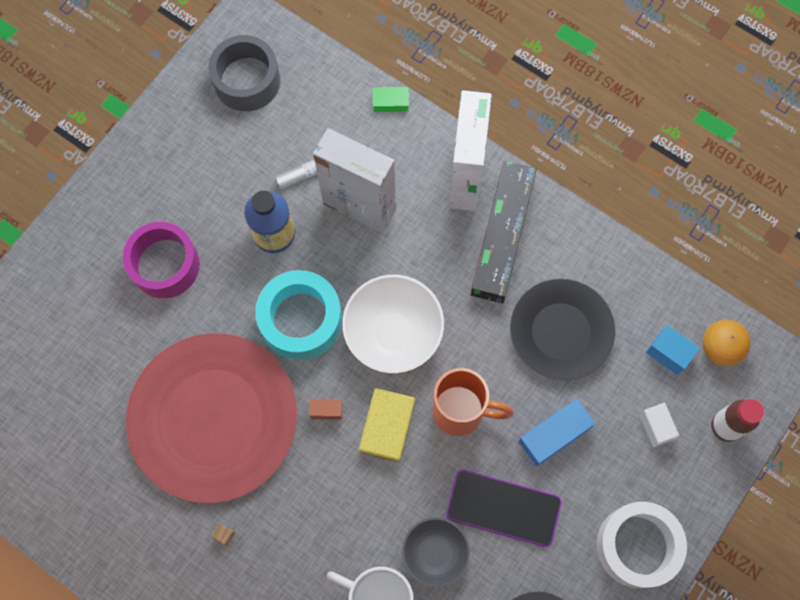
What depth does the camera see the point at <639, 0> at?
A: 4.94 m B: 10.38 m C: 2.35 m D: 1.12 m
C
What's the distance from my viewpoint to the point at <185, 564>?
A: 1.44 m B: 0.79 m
A
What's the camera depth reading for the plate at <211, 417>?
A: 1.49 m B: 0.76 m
A
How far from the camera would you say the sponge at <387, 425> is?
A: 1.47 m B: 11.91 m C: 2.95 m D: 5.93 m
A
